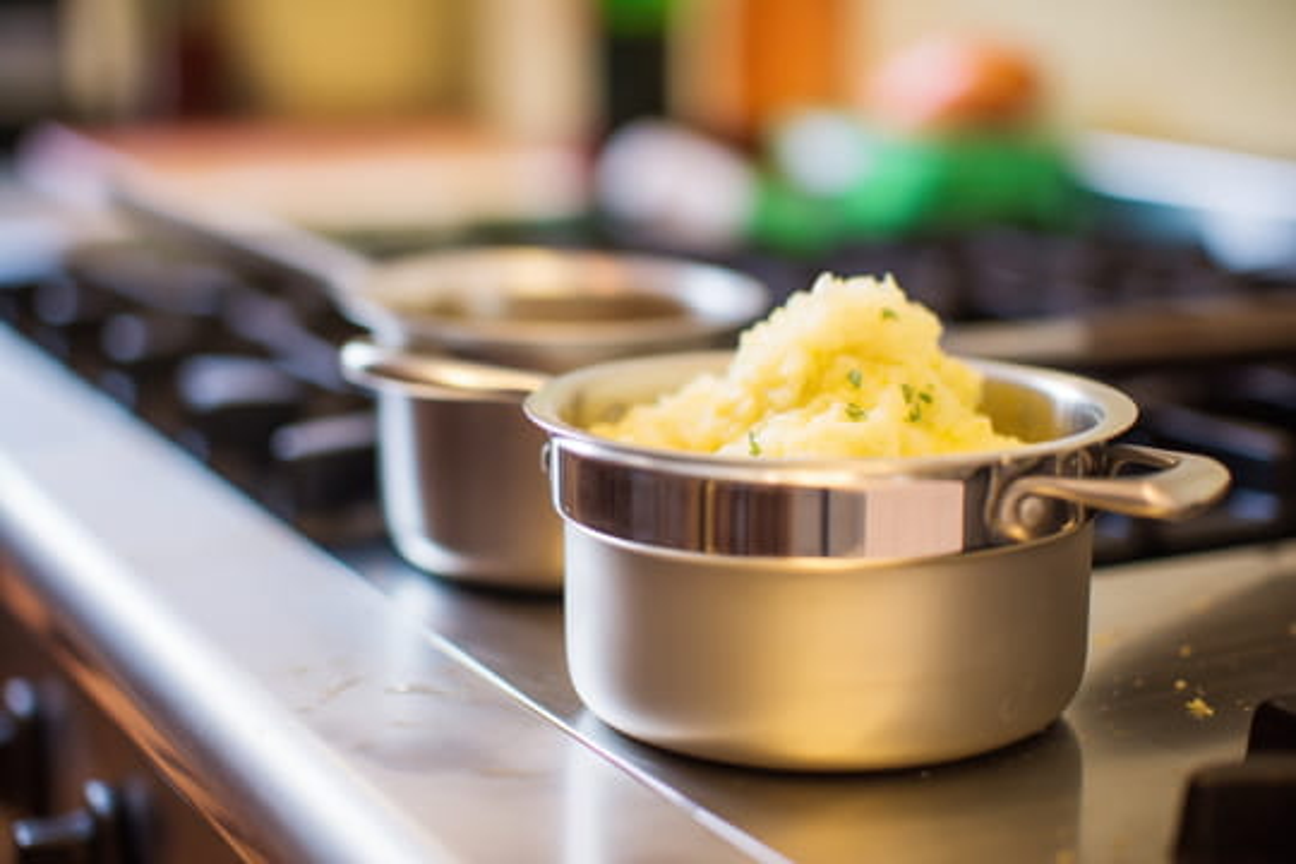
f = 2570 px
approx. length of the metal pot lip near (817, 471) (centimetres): 15.1
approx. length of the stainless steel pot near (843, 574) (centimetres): 16.0
